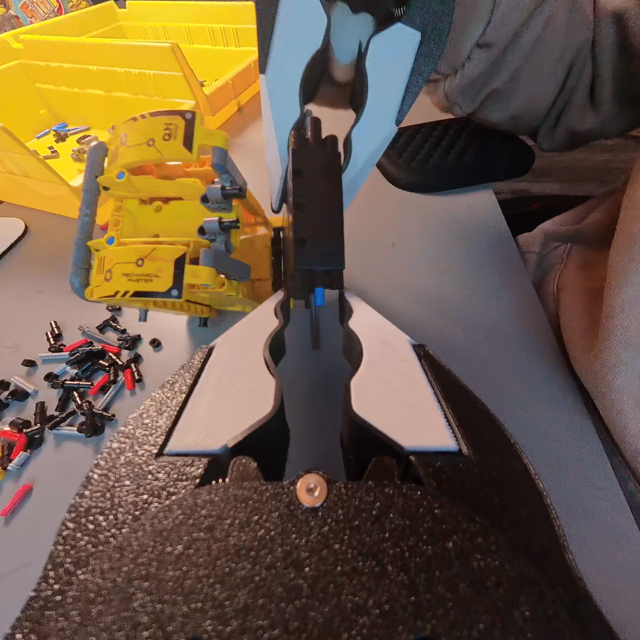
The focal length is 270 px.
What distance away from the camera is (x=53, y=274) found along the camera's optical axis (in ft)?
0.851

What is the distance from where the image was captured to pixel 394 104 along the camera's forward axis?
0.141 metres

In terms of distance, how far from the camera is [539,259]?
9.63 inches

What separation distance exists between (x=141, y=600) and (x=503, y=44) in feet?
1.169

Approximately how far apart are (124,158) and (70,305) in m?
0.181

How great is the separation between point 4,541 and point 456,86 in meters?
0.445

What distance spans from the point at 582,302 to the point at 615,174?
2051 mm

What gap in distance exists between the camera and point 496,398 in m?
0.178

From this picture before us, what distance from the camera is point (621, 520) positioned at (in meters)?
0.140

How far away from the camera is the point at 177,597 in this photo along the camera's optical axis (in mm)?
40

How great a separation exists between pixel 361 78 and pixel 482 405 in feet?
0.546

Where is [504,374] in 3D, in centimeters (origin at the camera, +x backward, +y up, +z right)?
(-18.7, -3.8, 12.8)

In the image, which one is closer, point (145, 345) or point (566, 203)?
point (145, 345)

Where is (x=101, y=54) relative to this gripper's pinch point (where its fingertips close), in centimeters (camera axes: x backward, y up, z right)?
(-18.5, 31.9, -27.4)

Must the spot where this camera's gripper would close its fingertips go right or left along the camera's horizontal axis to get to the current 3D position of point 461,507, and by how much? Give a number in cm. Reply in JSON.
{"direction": "right", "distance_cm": 2.8}

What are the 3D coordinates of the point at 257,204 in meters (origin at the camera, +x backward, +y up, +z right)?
(-0.163, 0.070, -0.038)

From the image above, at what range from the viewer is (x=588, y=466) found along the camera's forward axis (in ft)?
0.506

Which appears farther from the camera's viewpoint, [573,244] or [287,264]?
[573,244]

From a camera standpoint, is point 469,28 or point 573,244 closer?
point 469,28

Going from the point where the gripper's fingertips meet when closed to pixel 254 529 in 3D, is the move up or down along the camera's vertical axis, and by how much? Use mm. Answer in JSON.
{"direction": "down", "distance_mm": 51}

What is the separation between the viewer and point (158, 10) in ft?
1.504

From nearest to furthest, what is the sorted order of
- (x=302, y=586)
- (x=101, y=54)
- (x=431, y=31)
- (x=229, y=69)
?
(x=302, y=586), (x=431, y=31), (x=101, y=54), (x=229, y=69)

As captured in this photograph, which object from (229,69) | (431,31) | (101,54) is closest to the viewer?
(431,31)

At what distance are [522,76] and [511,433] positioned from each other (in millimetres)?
299

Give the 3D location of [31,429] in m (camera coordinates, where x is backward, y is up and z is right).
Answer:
(-0.172, -0.070, -0.185)

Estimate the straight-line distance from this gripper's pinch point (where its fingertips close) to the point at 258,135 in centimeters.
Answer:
36.9

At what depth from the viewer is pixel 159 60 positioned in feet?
1.055
